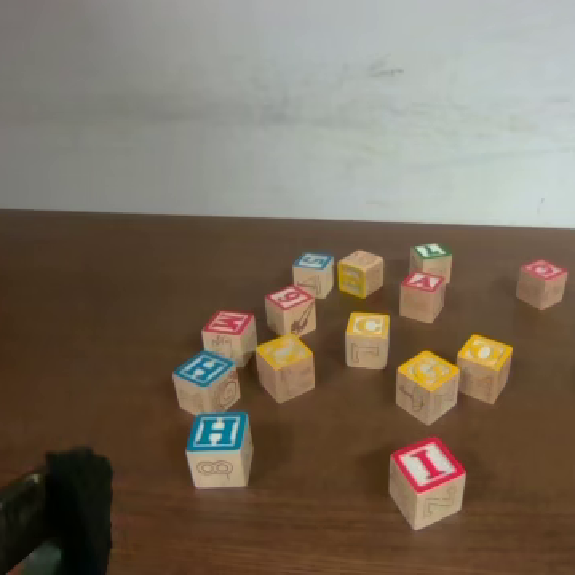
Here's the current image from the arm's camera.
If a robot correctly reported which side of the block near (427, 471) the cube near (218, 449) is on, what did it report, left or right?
left

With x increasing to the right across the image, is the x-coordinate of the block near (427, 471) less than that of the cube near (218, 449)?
no

